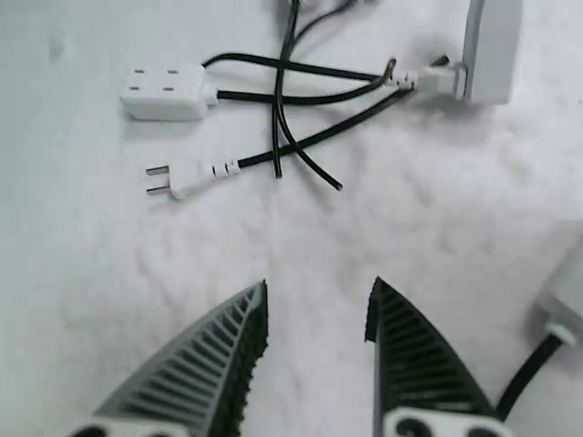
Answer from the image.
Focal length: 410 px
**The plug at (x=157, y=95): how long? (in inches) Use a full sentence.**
At its longest, the plug at (x=157, y=95) measures roughly 2.1 in.

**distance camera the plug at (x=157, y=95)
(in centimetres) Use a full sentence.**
The plug at (x=157, y=95) lies at roughly 23.5 cm from the camera.

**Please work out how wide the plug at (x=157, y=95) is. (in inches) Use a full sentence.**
Measured across, the plug at (x=157, y=95) comes to 1.2 in.

